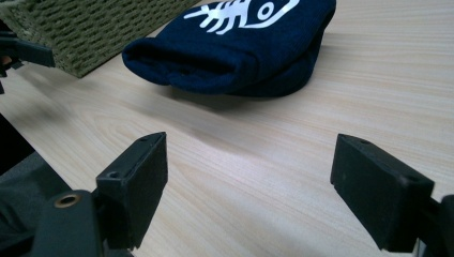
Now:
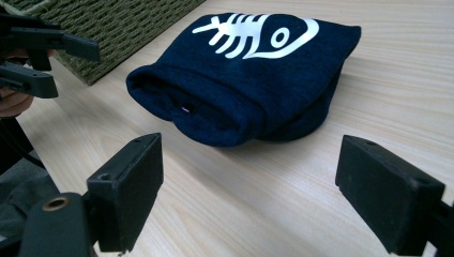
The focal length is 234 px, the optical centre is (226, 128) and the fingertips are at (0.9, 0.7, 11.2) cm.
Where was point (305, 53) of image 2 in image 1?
[289, 18]
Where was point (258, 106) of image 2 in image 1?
[250, 55]
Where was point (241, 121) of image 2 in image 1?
[236, 62]
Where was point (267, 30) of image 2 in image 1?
[253, 7]
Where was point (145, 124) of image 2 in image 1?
[139, 102]
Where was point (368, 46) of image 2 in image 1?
[343, 24]
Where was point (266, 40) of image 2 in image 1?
[253, 15]
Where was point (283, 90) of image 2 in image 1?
[272, 45]
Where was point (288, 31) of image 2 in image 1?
[273, 4]
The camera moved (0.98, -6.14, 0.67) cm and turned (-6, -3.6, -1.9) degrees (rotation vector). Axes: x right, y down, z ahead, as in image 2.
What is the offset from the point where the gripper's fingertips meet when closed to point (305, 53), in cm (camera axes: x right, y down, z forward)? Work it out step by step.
Same point in image 1: (289, 18)
Lens distortion: small
Corrected for the turn = (289, 18) rotated by (6, 3.6, 1.9) degrees = (314, -14)
Shift in y = -14 - 53 = -67 px
Pixels from centre = -14 - 128 = -142 px
Depth = (focal length * move down - pixels from centre * move ahead) / shift = (234 * (-6.14) - (-142) * 0.67) / (-67) = (-1436.76 - (-95.14)) / (-67) = -1341.62 / (-67) = 20.0 cm
Right of the camera = (x - centre x) * depth / focal length = (305 - 226) * 20.0 / 234 = 6.8 cm
Down from the camera = (y - centre y) * depth / focal length = (53 - 128) * 20.0 / 234 = -6.4 cm
From the fingertips = (right, down, depth) - fingertips = (6.8, -6.4, 20.0) - (0.9, 0.7, 11.2) = (5.9, -7.1, 8.8) cm
If I closed now, would that point be between the fingertips? no
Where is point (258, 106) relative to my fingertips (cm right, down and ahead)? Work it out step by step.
Same point in image 1: (250, 55)
Lens distortion: small
Corrected for the turn = (250, 55) rotated by (6, 3.6, 1.9) degrees = (269, 27)
Shift in y = 27 - 106 = -79 px
Pixels from centre = 27 - 128 = -101 px
Depth = (focal length * move down - pixels from centre * move ahead) / shift = (234 * (-6.14) - (-101) * 0.67) / (-79) = (-1436.76 - (-67.67)) / (-79) = -1369.09 / (-79) = 17.3 cm
Right of the camera = (x - centre x) * depth / focal length = (258 - 226) * 17.3 / 234 = 2.4 cm
Down from the camera = (y - centre y) * depth / focal length = (106 - 128) * 17.3 / 234 = -1.6 cm
From the fingertips = (right, down, depth) - fingertips = (2.4, -1.6, 17.3) - (0.9, 0.7, 11.2) = (1.5, -2.3, 6.1) cm
If I closed now, would that point be between the fingertips? no
